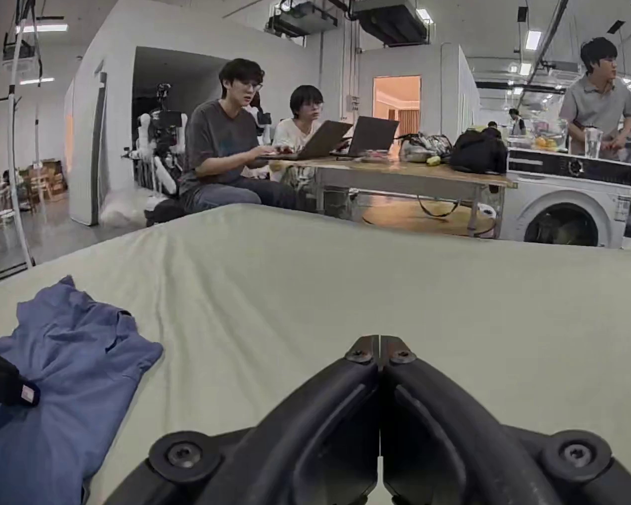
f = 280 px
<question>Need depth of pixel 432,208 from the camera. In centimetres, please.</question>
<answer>156.3 cm</answer>
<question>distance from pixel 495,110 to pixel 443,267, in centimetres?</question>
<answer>778.3 cm</answer>
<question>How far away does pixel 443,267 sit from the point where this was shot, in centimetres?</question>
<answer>57.6 cm</answer>
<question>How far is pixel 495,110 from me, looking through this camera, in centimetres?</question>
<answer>578.3 cm</answer>
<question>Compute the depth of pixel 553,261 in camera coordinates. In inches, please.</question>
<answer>21.2 in</answer>
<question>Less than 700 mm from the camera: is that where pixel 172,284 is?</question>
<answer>Yes</answer>
